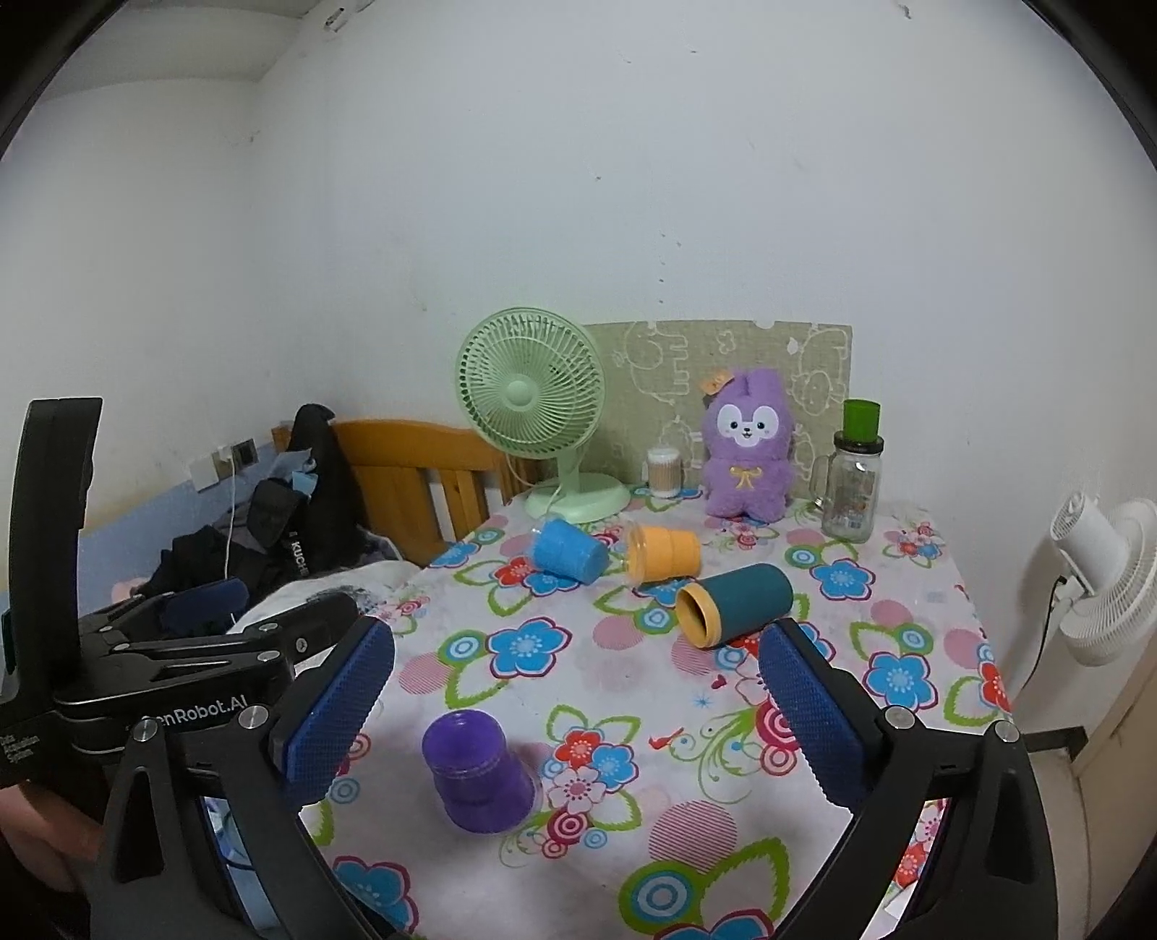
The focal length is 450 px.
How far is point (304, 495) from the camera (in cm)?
91.9
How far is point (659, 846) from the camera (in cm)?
22.2
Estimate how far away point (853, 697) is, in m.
0.07
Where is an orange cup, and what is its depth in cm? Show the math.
Pixel: (656, 553)
Edges: (664, 528), (664, 580)
Size in the image = 580 - 528 = 52 px
True size ≈ 5.9 cm
Depth = focal length * true size / size in the image = 450 * 5.9 / 52 = 51.1 cm
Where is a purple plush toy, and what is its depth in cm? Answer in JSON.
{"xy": [749, 474], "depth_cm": 59.7}
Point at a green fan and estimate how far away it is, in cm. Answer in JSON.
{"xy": [532, 386], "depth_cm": 56.7}
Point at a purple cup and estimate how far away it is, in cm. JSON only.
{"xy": [484, 784], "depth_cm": 22.4}
